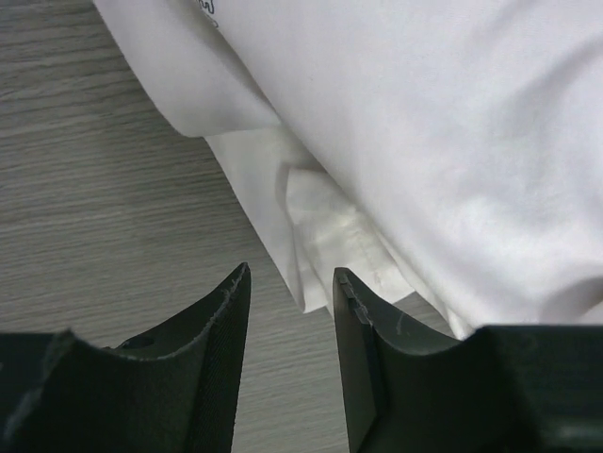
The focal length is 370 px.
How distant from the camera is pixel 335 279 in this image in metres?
0.130

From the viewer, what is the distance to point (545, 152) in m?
0.165

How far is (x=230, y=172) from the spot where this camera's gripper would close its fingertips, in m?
0.049

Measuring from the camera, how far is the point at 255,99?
12.3 cm

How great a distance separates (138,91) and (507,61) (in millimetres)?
144

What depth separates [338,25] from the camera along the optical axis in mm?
127

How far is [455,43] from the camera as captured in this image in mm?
139

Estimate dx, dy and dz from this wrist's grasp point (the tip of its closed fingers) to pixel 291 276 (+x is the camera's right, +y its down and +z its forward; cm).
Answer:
(-0.2, 0.5, 3.1)

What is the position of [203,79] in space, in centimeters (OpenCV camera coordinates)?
(-3.1, -4.7, 11.6)

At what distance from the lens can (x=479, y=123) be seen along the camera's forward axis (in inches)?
6.06

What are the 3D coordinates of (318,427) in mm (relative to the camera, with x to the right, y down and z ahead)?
(10, 126, 233)

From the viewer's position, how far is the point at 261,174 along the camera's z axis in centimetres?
15.6

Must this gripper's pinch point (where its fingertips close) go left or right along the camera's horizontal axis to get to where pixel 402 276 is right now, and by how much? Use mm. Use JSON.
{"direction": "right", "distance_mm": 53}

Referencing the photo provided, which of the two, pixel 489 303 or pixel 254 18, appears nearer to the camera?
pixel 254 18

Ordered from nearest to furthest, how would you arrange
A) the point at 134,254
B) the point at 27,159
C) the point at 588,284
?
the point at 27,159, the point at 134,254, the point at 588,284

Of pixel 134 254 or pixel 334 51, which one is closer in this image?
pixel 334 51

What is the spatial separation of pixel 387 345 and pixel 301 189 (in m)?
0.103

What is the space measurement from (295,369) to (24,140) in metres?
0.166

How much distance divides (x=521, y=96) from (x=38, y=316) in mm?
232

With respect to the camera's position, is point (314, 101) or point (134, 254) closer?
point (314, 101)

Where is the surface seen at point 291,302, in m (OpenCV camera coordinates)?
(-0.005, 0.037, 0.187)

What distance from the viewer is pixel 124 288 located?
0.167 m

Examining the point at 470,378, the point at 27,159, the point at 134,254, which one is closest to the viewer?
the point at 470,378

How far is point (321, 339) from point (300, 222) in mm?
72

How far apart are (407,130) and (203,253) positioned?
0.334ft

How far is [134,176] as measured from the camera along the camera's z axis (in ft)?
0.482

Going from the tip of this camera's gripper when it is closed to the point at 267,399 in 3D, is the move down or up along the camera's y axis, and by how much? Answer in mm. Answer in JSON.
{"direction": "down", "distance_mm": 81}
